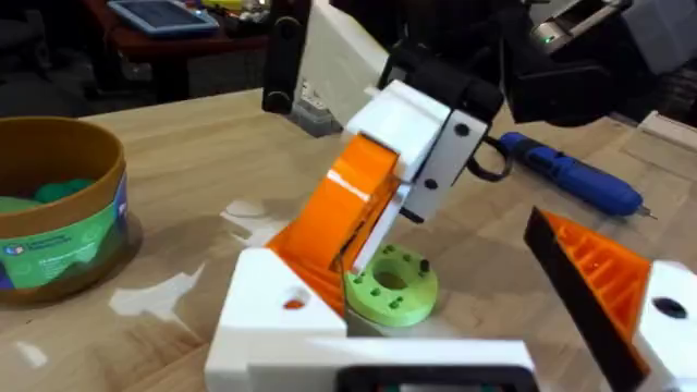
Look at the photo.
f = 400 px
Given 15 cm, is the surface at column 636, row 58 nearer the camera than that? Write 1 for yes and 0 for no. 0
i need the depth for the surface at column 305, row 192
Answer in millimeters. 456 mm
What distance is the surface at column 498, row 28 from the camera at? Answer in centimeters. 21 cm
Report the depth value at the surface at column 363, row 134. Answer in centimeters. 14 cm
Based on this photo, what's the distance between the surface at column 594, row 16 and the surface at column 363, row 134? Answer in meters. 0.14 m
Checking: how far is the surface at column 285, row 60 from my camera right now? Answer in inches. 9 in
